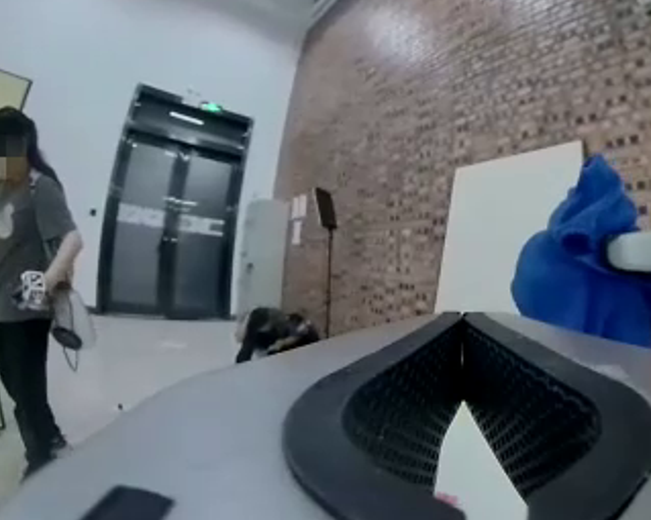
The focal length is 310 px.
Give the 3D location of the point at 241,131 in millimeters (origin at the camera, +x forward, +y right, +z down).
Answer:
(5055, -1467, -1989)

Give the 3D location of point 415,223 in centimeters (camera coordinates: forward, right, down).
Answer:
(231.2, 66.5, -26.3)

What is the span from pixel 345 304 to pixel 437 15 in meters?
2.908

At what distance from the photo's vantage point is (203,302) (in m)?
5.145

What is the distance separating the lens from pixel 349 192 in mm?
3166

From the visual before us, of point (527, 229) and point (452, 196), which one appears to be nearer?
point (527, 229)

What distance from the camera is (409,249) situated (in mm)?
2374

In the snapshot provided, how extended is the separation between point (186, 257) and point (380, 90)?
12.338ft

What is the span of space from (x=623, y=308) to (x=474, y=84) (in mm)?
2202

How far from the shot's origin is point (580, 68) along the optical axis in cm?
105.3

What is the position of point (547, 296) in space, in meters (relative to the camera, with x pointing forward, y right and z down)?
(0.164, 0.133, 0.031)

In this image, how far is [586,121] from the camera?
1.077 metres

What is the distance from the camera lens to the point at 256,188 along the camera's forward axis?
5.213m

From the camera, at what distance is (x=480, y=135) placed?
1725mm

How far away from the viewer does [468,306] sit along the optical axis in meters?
1.665

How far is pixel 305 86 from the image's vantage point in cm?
464.4

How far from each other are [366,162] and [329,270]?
1.120 meters

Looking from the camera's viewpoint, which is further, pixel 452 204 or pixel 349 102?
pixel 349 102

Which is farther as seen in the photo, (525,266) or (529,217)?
(529,217)

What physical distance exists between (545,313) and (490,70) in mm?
2166

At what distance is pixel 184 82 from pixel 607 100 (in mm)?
5482

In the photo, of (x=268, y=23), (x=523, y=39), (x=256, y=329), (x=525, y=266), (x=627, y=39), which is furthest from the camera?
(x=268, y=23)

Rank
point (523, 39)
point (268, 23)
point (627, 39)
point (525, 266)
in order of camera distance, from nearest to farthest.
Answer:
1. point (525, 266)
2. point (627, 39)
3. point (523, 39)
4. point (268, 23)
